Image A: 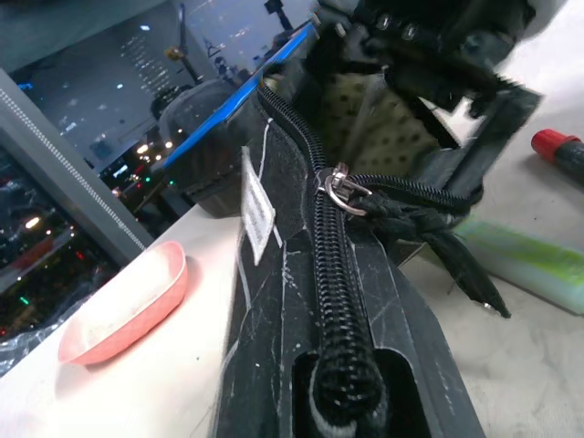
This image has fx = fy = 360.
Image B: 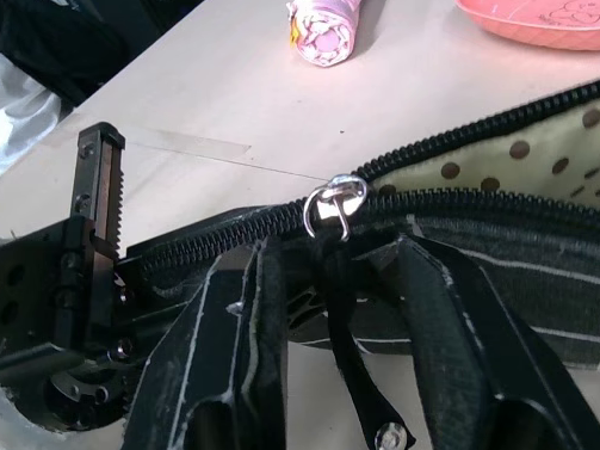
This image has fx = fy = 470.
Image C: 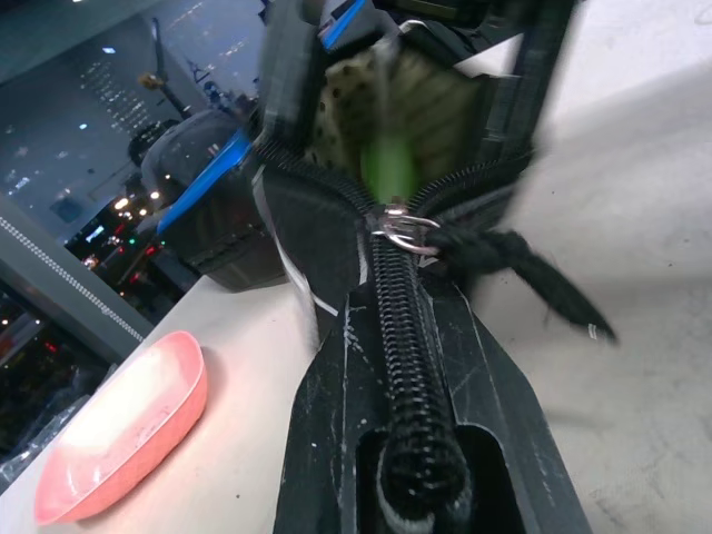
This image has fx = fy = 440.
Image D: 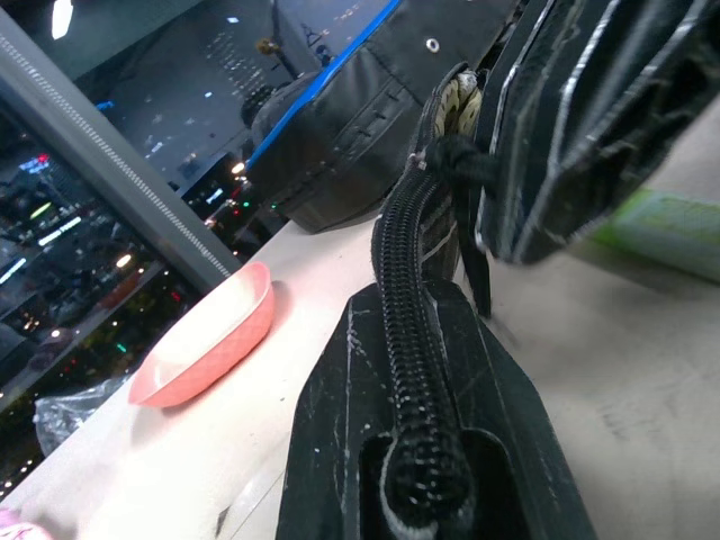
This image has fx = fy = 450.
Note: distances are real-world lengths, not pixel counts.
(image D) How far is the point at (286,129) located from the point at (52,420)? ~73.2 centimetres.
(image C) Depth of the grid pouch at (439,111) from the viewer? ~13.1 centimetres.
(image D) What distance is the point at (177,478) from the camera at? ~26.1 centimetres.
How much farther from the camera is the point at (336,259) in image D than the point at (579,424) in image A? 27.9 centimetres.
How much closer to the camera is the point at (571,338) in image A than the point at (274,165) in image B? 20.0 centimetres.
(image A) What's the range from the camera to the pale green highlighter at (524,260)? ~16.5 centimetres.
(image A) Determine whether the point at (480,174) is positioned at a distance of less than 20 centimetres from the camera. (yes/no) Yes.
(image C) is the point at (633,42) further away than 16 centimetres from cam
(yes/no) Yes.
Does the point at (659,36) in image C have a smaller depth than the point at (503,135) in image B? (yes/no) No.
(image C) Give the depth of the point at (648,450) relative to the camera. ~13.6 centimetres.
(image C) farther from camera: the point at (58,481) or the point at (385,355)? The point at (58,481).
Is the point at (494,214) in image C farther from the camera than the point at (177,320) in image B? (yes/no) Yes.
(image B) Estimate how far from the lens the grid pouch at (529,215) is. ~9.4 centimetres.
